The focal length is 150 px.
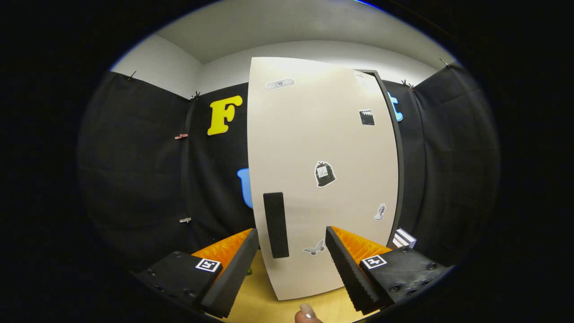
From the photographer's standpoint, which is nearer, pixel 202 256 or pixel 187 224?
pixel 202 256

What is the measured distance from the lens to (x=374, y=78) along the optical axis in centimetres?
29.4

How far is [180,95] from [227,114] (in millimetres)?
565

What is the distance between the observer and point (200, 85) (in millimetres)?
937

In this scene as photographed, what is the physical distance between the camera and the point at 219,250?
9.0 centimetres

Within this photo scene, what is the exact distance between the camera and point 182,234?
0.666 metres

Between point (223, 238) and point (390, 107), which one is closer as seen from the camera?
point (390, 107)

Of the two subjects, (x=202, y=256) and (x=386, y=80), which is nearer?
(x=202, y=256)

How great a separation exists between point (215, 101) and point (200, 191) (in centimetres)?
72.4

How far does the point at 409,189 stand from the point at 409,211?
0.188 metres

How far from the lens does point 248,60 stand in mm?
879

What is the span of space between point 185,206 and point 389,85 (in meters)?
1.767

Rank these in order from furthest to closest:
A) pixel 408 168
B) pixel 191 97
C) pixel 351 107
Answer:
1. pixel 191 97
2. pixel 408 168
3. pixel 351 107

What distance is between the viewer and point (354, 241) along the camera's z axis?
103mm

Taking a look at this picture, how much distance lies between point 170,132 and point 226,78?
0.651 metres

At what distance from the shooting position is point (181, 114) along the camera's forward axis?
0.806 m

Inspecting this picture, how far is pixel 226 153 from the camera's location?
828 millimetres

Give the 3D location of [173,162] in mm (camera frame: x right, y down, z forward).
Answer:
(-761, -35, 737)

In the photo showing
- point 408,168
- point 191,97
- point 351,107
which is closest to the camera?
point 351,107

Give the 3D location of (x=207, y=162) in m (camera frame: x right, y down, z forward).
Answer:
(-0.529, -0.038, 0.830)

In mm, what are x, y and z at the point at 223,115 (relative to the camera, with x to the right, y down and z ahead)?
(-445, -392, 842)

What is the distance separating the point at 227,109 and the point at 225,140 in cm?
25.3

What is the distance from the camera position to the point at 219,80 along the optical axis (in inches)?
35.66
